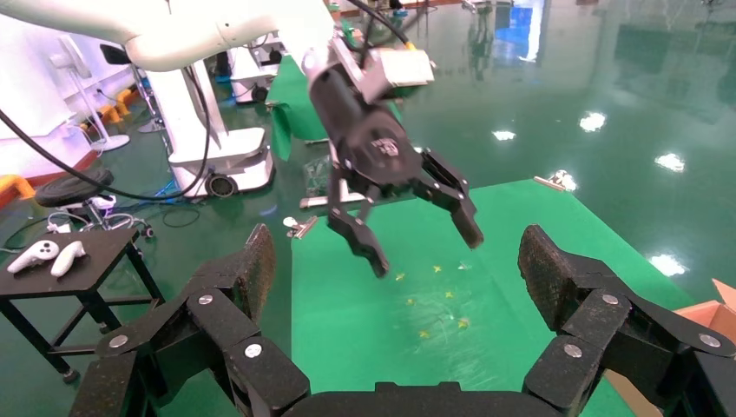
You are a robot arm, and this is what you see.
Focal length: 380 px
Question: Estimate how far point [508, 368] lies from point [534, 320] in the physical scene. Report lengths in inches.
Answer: approx. 3.9 in

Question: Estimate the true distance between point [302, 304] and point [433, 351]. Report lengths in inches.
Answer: approx. 8.8 in

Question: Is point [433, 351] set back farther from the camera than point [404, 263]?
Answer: nope

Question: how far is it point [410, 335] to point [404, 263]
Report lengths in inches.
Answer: approx. 6.3 in

